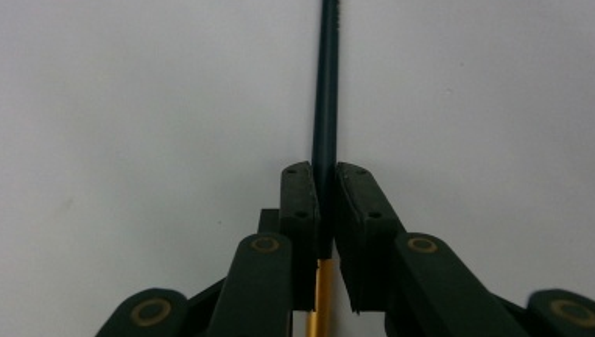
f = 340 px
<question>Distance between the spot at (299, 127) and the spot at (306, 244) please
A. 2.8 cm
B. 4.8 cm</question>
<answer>B.</answer>
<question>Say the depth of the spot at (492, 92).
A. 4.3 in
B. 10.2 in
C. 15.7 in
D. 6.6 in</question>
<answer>A.</answer>
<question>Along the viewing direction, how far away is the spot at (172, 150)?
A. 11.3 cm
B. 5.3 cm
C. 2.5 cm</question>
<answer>A.</answer>
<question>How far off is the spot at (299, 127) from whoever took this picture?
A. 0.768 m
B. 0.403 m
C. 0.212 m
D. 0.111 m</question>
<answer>D.</answer>
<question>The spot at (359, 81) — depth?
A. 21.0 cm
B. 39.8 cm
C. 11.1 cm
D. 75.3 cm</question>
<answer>C.</answer>
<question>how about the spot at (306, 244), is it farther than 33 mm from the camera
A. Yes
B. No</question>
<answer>A.</answer>
